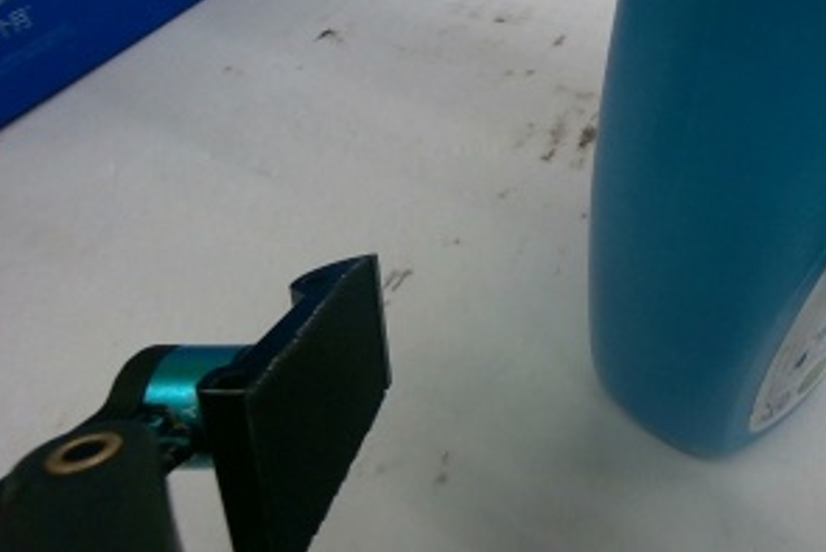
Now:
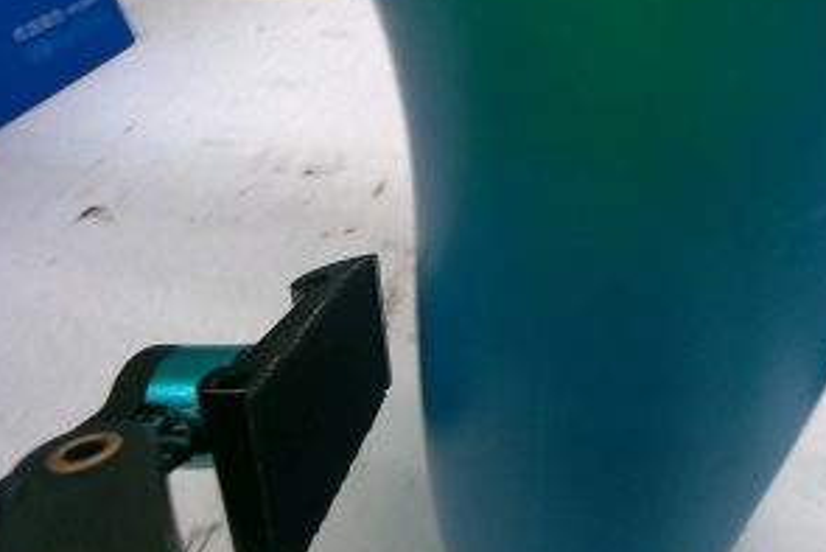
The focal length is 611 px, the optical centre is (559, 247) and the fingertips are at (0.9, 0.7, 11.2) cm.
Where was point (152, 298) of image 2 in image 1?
[371, 103]
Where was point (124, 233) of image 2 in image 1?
[352, 53]
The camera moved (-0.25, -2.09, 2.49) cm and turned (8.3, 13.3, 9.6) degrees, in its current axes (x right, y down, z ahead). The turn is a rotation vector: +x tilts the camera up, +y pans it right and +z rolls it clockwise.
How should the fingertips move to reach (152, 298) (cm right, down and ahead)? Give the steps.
In image 1: (371, 103)
Lens distortion: small
Corrected for the turn = (371, 103) rotated by (-8.3, -13.3, -9.6) degrees = (190, 232)
Disparity in y = 232 - 298 = -66 px
Pixels from centre = 232 - 247 = -15 px
Depth = (focal length × move down - pixels from centre × move ahead) / disparity = (611 × (-2.09) - (-15) × 2.49) / (-66) = (-1276.99 - (-37.35)) / (-66) = -1239.64 / (-66) = 18.8 cm
Right of the camera ≈ -12.7 cm
Down from the camera ≈ 1.6 cm
From the fingertips = (right, down, depth) - fingertips = (-12.7, 1.6, 18.8) - (0.9, 0.7, 11.2) = (-13.6, 0.9, 7.6) cm
Between the fingers? no
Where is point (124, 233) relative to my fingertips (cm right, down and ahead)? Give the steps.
In image 1: (352, 53)
Lens distortion: small
Corrected for the turn = (352, 53) rotated by (-8.3, -13.3, -9.6) degrees = (162, 182)
Disparity in y = 182 - 233 = -51 px
Pixels from centre = 182 - 247 = -65 px
Depth = (focal length × move down - pixels from centre × move ahead) / disparity = (611 × (-2.09) - (-65) × 2.49) / (-51) = (-1276.99 - (-161.85)) / (-51) = -1115.14 / (-51) = 21.9 cm
Right of the camera = (x - centre x) × depth / focal length = (124 - 559) × 21.9 / 611 = -15.6 cm
Down from the camera = (y - centre y) × depth / focal length = (233 - 247) × 21.9 / 611 = -0.5 cm
From the fingertips = (right, down, depth) - fingertips = (-15.6, -0.5, 21.9) - (0.9, 0.7, 11.2) = (-16.5, -1.2, 10.7) cm
Between the fingers? no
